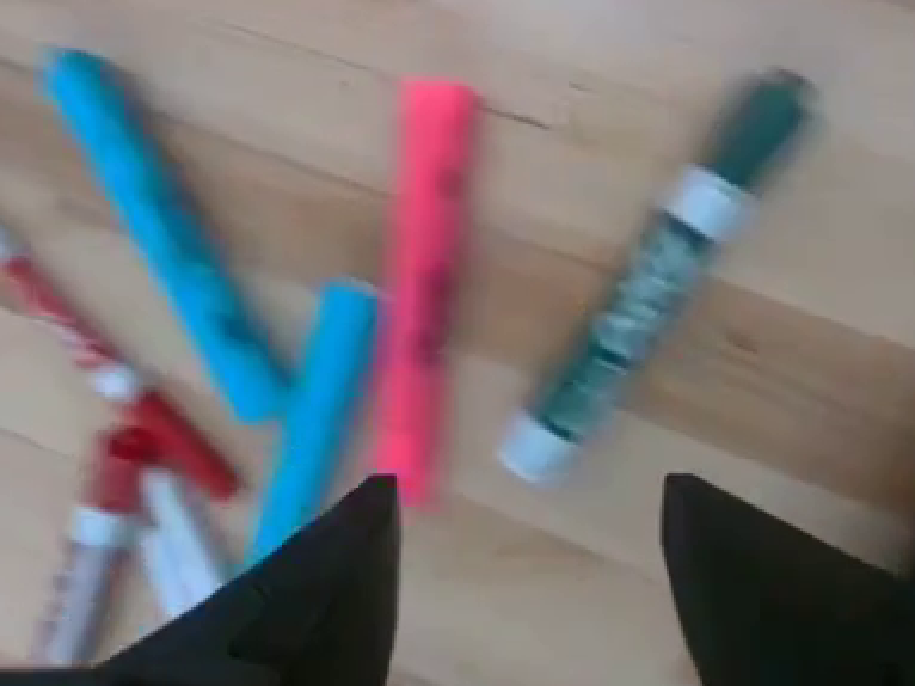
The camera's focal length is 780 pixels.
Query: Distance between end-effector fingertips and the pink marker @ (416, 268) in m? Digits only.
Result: 0.118
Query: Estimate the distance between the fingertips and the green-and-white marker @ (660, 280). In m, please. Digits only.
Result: 0.104
